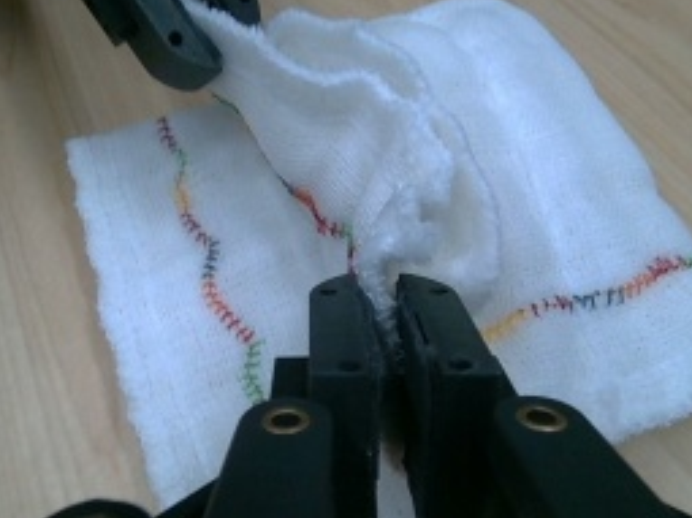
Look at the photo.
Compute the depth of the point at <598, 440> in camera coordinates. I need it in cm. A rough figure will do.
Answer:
Roughly 6 cm.
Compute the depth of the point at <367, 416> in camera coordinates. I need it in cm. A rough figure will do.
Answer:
Roughly 7 cm.
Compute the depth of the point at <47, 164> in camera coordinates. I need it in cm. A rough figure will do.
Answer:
Roughly 18 cm.
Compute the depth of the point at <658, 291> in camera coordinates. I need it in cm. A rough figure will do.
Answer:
Roughly 12 cm.
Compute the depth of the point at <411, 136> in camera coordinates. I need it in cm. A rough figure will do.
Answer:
Roughly 10 cm.
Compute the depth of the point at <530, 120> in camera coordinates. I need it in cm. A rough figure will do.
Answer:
Roughly 15 cm.
